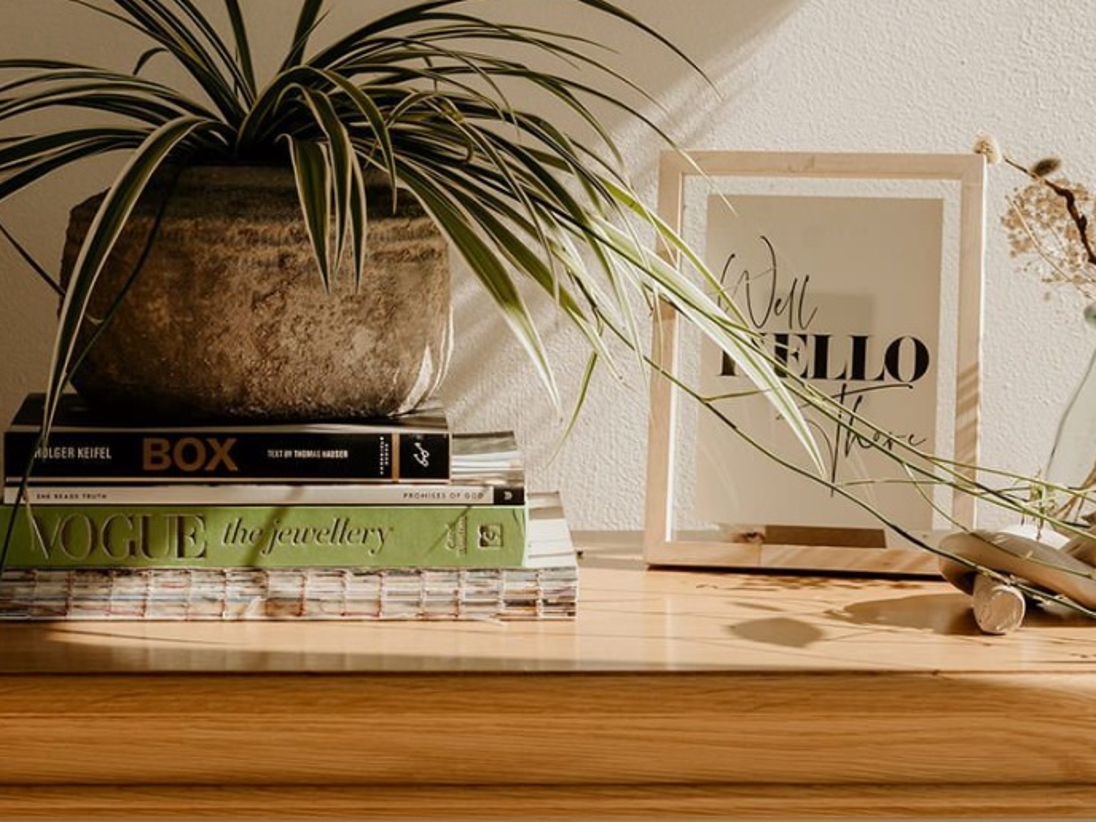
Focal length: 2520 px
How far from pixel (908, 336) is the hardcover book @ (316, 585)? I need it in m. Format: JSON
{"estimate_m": 0.4}
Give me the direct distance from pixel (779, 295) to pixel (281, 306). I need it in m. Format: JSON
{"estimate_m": 0.3}
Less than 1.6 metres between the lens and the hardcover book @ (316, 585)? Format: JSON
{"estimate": true}
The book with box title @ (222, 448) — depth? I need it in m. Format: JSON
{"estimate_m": 1.2}
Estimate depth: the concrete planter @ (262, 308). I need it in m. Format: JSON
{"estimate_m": 1.2}
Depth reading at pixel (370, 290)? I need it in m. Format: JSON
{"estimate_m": 1.2}
